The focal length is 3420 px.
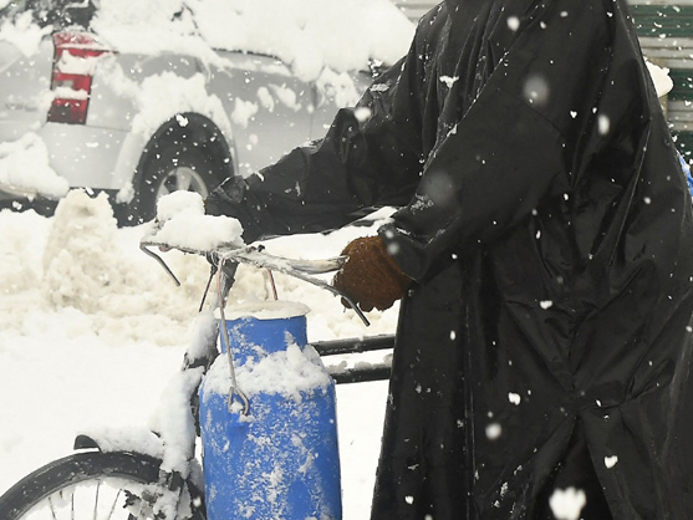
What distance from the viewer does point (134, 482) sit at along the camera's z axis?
21.0ft

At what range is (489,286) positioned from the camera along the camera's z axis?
6250mm

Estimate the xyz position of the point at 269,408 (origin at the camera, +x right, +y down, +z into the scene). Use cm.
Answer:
(-14, 27, 623)

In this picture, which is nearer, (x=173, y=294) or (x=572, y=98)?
(x=572, y=98)

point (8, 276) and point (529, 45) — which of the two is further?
point (8, 276)

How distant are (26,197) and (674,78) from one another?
14856mm

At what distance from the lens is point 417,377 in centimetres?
633

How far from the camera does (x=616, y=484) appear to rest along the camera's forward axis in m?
6.07

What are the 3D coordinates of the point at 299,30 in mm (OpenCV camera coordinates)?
(-287, -1397, 20869)

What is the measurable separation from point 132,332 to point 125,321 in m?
0.17

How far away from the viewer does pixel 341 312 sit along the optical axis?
15.7 m

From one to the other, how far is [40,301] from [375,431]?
3.34 metres

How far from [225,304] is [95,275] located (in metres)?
9.76

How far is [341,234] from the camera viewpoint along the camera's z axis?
61.8 feet

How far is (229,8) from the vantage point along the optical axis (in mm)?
19926

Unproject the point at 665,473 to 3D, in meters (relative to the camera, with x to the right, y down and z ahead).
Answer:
(0.58, 0.39, 6.17)

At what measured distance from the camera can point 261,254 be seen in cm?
617

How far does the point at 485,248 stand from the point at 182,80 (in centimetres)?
1284

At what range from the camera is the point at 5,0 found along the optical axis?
61.5ft

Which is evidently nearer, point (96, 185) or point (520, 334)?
point (520, 334)

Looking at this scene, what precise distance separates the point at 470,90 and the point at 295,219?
2.34 ft
